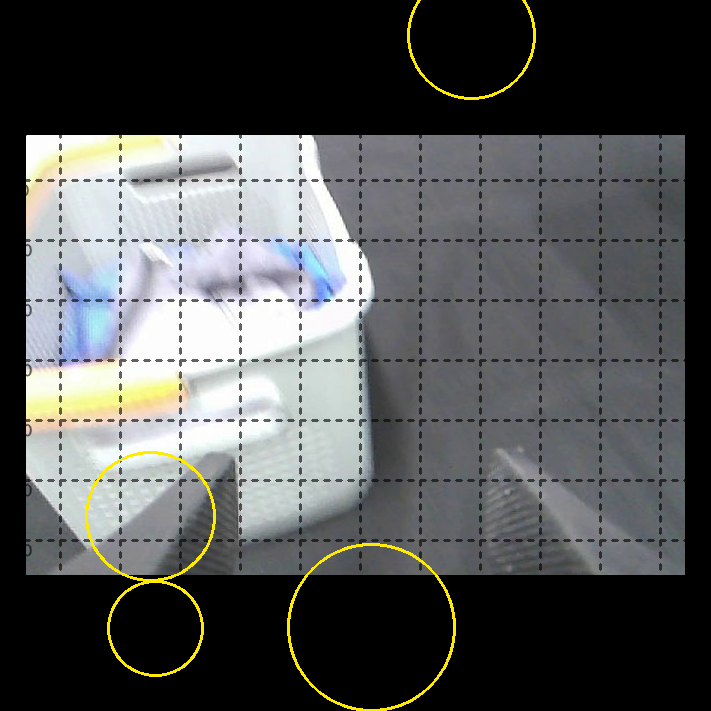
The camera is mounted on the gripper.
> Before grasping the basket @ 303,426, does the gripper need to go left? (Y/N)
Y
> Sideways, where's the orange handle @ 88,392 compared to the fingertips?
139 millimetres left
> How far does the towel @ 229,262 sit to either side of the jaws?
113 millimetres left
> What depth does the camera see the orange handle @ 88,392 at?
302 millimetres
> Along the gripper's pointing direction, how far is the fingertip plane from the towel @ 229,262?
418 millimetres
